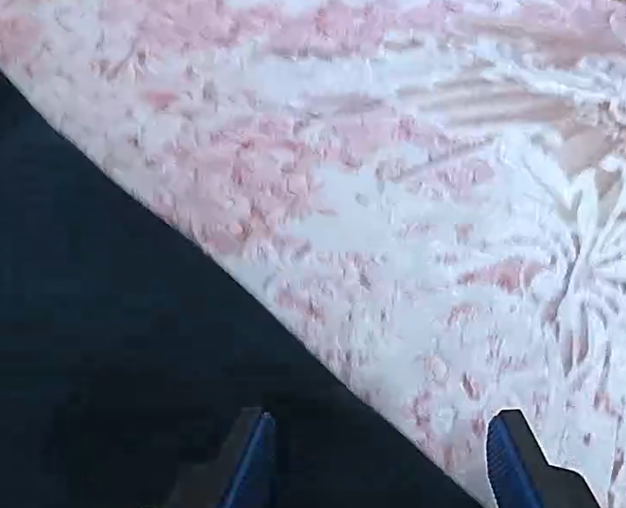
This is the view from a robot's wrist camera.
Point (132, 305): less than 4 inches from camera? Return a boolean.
False
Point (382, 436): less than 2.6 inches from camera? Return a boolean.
False
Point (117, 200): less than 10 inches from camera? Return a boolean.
True
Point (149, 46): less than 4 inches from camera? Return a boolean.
False
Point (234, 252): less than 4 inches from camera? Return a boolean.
False
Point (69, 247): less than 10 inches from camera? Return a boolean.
True
